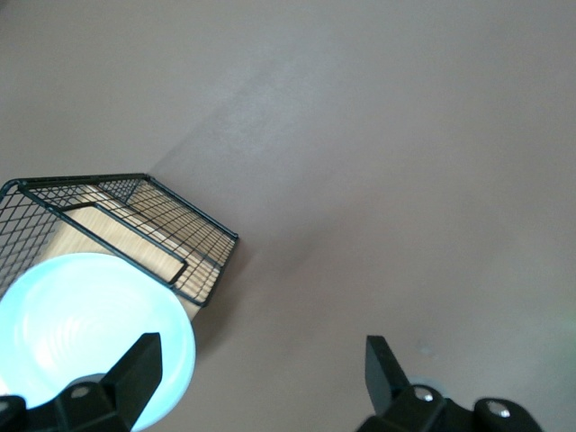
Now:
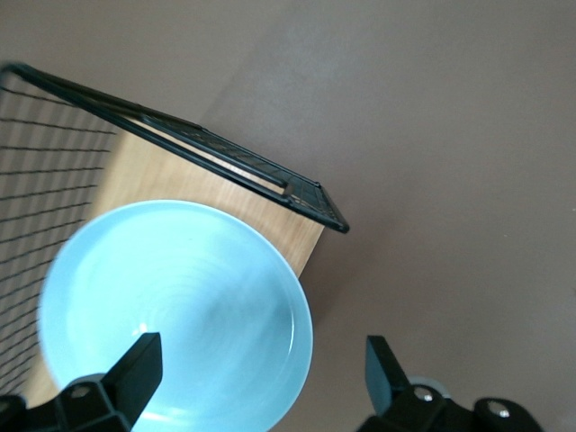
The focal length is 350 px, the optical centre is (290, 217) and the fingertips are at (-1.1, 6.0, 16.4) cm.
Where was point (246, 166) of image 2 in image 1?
[164, 238]
